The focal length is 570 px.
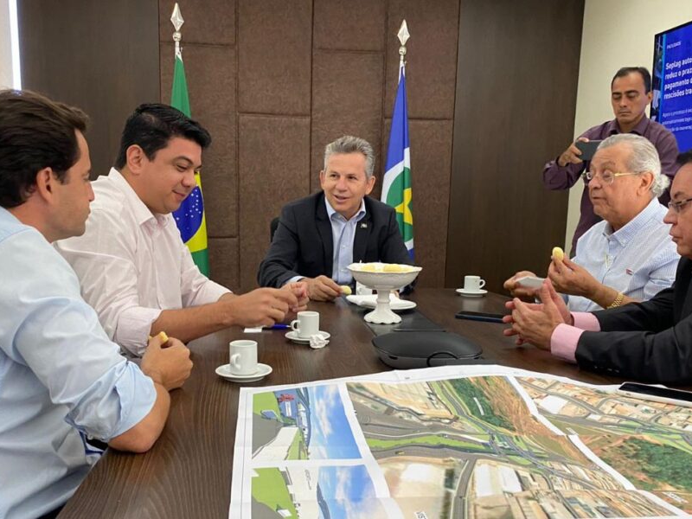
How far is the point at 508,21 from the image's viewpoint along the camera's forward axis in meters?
4.35

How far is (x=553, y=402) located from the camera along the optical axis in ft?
3.53

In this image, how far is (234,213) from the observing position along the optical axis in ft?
14.2

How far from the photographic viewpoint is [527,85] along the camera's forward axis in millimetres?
4441

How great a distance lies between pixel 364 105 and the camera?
434cm

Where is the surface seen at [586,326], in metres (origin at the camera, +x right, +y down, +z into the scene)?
(0.68, 0.19, 1.60)

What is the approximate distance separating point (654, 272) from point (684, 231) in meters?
0.62

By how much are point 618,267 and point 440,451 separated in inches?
62.4

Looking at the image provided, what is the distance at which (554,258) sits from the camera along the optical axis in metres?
1.90

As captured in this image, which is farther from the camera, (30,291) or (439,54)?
(439,54)

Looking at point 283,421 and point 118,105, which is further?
point 118,105

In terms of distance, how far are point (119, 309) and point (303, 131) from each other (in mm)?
3007

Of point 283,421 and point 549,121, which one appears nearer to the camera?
point 283,421

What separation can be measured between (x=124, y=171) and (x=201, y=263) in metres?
2.26

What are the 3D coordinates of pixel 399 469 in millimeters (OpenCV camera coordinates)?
(74, 291, 792)

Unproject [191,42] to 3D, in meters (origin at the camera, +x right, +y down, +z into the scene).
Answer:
(-1.09, -1.54, 4.09)

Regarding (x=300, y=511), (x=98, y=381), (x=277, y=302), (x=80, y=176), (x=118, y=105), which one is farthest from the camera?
(x=118, y=105)

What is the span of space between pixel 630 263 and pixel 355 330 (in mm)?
1118

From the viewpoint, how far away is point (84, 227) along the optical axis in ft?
3.94

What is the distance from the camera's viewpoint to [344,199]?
2.65m

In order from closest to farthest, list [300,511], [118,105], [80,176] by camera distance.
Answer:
[300,511]
[80,176]
[118,105]

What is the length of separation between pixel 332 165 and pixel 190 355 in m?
1.43

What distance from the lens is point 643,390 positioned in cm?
115
